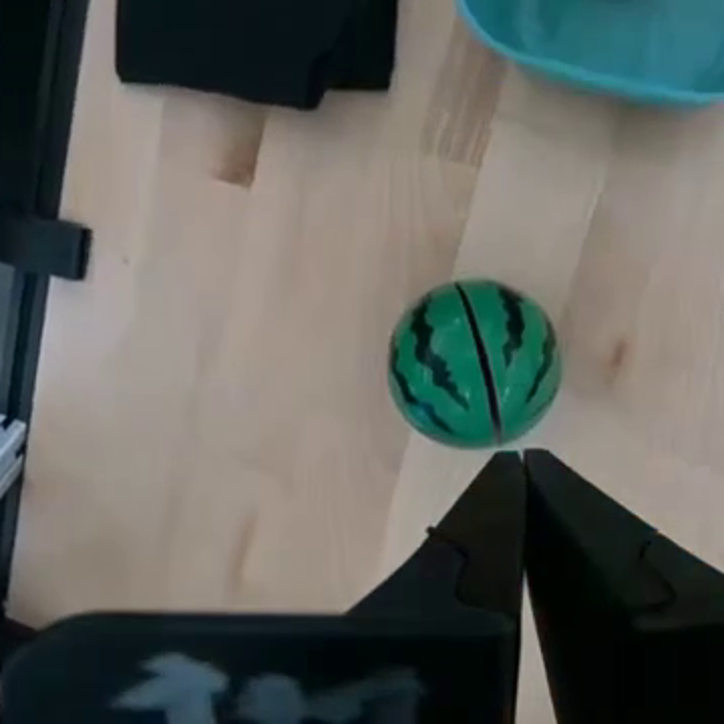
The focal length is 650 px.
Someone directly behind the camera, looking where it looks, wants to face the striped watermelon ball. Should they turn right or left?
right
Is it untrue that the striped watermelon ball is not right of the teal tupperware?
no
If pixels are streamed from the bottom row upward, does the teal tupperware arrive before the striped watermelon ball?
no
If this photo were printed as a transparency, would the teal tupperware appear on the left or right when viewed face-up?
right
